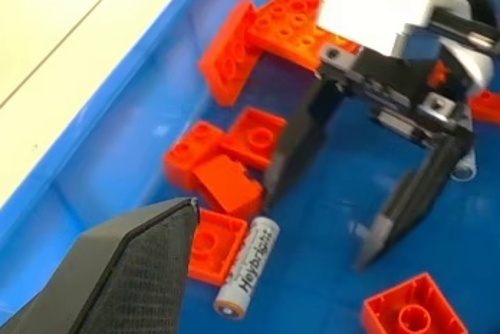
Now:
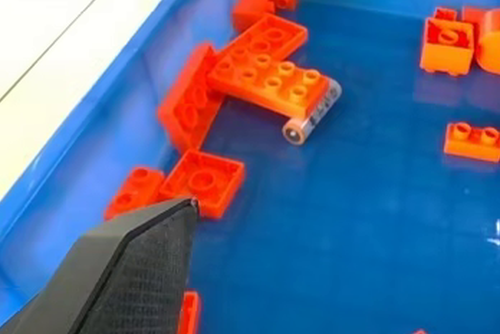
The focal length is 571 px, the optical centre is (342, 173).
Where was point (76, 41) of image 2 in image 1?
out of view
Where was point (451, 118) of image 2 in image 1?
hidden
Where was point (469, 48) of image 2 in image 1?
hidden
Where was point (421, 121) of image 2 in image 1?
hidden
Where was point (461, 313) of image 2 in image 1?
[467, 262]
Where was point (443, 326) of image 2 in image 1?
[449, 272]
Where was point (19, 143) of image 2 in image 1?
[74, 86]
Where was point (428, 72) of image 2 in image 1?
hidden
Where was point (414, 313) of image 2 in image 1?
[423, 259]
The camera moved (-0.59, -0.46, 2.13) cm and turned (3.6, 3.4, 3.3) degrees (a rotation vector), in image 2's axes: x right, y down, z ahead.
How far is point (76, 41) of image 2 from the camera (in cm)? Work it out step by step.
Same point in image 1: out of view, so can't triangulate
Depth by eye ≈ 35.5 cm
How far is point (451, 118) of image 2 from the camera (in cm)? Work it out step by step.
Same point in image 1: hidden, so can't triangulate
Depth by eye ≈ 32.0 cm
